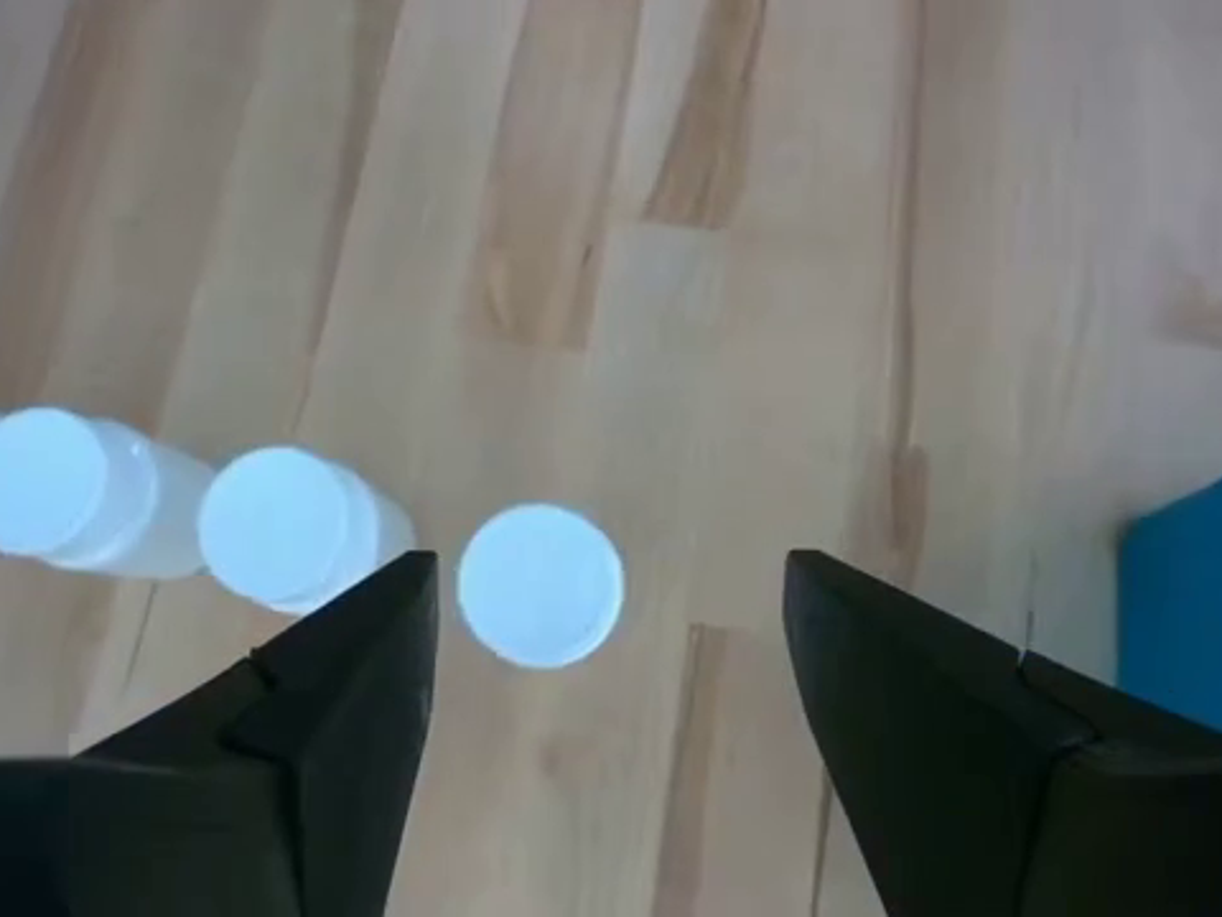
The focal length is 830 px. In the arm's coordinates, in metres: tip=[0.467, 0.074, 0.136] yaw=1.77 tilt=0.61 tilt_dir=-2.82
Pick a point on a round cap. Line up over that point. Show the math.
Round cap: at (543, 571)
Spot straight below the gripper: (630, 632)
Error right in the image ~ -0.020 m
Error up in the image ~ 0.011 m
Image right, in the arm's axes = (cos(yaw), sin(yaw)) = (cos(1.77), sin(1.77)) = (-0.198, 0.980)
Image up, in the arm's axes = (-sin(yaw), cos(yaw)) = (-0.980, -0.198)
Move = error right * image right + error up * image up = -0.020 * (-0.198, 0.980) + 0.011 * (-0.980, -0.198) = (-0.007, -0.022) m
New position = tip + move = (0.467, 0.074) + (-0.007, -0.022) = (0.460, 0.052) m
Distance to move = sqrt((-0.007)**2 + (-0.022)**2) = 0.023 m
Lined up to begin with (within 0.02 m)? 0.023 >= 0.02, so no
